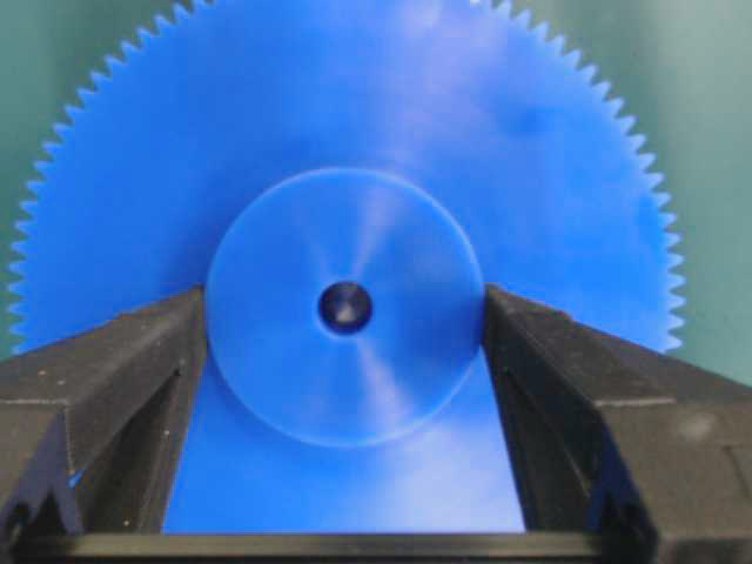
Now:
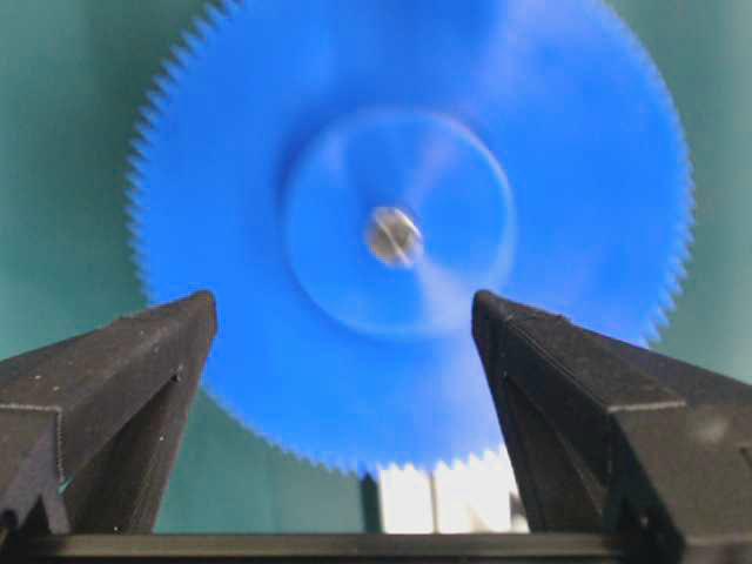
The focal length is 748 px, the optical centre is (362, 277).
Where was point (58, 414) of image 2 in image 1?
on the gripper
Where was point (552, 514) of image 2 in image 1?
on the gripper
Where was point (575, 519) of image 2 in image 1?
on the gripper
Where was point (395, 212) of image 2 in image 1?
moved
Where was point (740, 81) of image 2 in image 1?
out of view
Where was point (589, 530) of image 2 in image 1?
on the gripper
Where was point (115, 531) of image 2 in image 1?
on the gripper
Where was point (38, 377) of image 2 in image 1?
on the gripper
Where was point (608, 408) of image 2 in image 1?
on the gripper
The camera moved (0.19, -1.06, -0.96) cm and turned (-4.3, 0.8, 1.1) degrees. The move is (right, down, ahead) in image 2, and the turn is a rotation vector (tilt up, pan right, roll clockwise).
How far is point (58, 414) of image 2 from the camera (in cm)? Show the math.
Match in image 1: it moves with the camera, so can't triangulate
Depth by eye ≈ 9.7 cm
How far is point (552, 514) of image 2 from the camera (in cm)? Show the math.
Match in image 1: it moves with the camera, so can't triangulate
Depth by eye ≈ 12.3 cm
